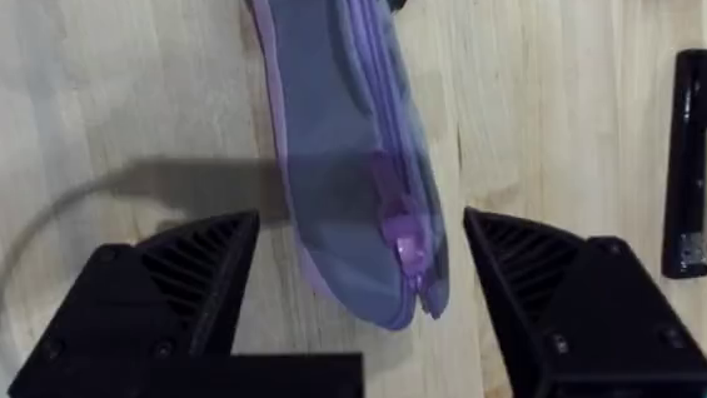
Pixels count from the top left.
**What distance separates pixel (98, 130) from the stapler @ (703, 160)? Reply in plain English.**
The distance is about 428mm.

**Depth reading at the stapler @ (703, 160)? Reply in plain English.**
354mm or so.

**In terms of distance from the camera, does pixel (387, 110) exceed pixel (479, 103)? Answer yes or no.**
No.

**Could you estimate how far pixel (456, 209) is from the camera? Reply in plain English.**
It's roughly 321mm from the lens.

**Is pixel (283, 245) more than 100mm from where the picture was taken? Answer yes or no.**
Yes.

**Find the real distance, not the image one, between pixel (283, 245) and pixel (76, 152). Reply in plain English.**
128mm or so.

